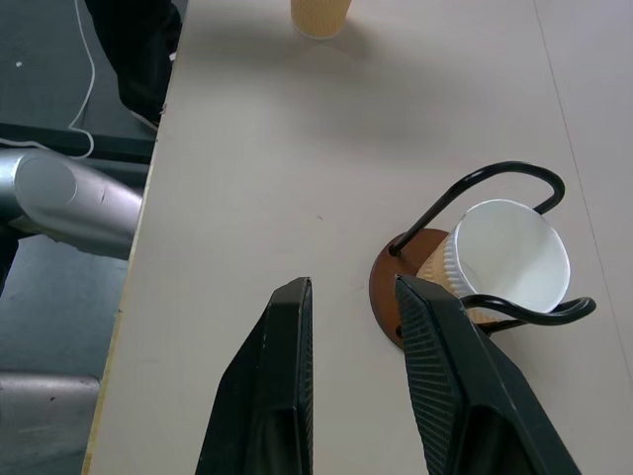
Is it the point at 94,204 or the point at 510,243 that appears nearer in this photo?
the point at 510,243

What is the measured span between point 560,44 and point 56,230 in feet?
1.979

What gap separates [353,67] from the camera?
38.2 centimetres

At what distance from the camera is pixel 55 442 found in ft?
1.175

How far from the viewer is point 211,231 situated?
300 millimetres

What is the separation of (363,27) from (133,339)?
0.365 m

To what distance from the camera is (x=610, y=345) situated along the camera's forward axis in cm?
32.6

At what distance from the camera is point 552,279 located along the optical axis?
232mm

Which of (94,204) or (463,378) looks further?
(94,204)

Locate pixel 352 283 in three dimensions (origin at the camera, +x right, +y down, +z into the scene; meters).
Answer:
(0.032, 0.036, 0.305)

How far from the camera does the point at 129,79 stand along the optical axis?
1059mm

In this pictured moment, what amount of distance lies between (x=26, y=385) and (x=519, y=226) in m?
0.429

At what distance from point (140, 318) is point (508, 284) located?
254 mm

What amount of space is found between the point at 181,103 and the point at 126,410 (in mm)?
244

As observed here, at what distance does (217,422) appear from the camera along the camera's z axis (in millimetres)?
62

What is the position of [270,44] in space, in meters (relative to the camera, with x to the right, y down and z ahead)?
(-0.040, -0.187, 0.375)

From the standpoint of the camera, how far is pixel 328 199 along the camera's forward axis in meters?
0.326

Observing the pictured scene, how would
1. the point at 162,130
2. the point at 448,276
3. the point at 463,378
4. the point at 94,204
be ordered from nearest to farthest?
the point at 463,378 < the point at 448,276 < the point at 162,130 < the point at 94,204

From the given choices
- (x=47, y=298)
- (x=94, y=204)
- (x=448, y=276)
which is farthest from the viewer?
(x=47, y=298)

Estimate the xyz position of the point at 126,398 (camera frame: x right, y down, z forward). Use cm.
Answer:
(-12.2, 10.6, 25.4)

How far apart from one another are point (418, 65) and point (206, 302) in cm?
31.2

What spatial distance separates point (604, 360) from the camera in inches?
12.62

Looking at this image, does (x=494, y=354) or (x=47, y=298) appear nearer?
(x=494, y=354)
